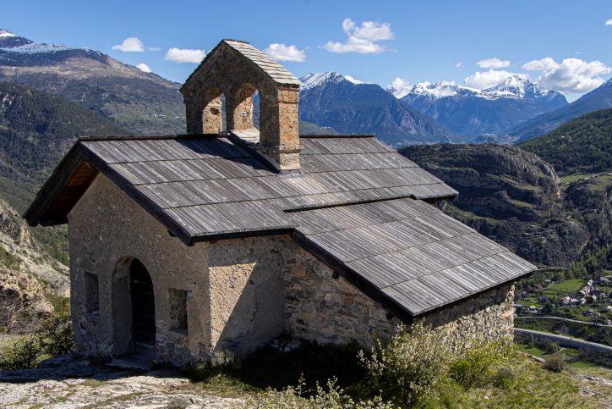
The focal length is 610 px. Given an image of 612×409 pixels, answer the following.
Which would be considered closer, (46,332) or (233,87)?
(233,87)

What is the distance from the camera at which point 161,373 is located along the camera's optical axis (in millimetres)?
12254

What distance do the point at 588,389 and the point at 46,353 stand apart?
43.6 feet

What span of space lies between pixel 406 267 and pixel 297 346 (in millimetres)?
2709

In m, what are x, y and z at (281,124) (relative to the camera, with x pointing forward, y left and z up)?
(14.27, 0.52, 1.81)

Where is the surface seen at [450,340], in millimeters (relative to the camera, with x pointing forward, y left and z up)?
(12011, -2890, -2729)

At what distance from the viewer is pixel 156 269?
12.2m

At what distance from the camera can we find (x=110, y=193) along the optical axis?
12.9m

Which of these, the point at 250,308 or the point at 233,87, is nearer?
the point at 250,308

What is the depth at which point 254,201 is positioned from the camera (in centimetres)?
1276

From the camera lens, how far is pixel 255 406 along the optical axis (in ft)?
27.5

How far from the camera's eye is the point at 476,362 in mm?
11278

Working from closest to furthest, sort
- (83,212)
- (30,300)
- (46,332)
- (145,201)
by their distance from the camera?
(145,201) < (83,212) < (46,332) < (30,300)

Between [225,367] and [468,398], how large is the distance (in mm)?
4555

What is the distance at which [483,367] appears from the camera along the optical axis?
11255 mm

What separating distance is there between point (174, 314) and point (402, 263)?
463cm

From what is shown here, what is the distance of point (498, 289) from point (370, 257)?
386 cm

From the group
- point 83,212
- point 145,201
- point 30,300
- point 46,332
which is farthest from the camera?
point 30,300

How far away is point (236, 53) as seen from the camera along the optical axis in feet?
48.5

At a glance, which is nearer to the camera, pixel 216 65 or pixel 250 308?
pixel 250 308

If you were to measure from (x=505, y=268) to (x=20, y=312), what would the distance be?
71.0ft

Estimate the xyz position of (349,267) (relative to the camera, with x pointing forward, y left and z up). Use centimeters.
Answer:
(1122, -81, -115)

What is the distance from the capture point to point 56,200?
45.9 feet
